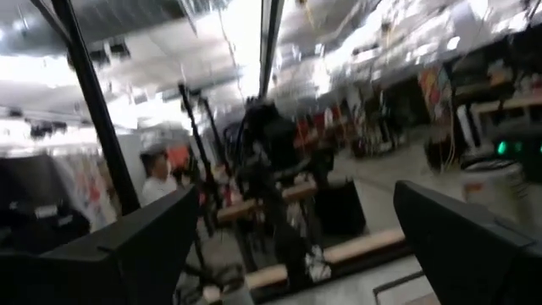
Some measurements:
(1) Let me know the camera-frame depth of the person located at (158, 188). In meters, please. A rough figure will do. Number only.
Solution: 2.43
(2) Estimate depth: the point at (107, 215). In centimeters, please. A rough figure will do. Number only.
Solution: 318
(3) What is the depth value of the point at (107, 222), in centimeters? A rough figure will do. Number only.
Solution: 315
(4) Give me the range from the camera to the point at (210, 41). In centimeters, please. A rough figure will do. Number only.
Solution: 371
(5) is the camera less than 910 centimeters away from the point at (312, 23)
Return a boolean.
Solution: true
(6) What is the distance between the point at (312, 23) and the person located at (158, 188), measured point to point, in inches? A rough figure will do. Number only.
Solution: 126
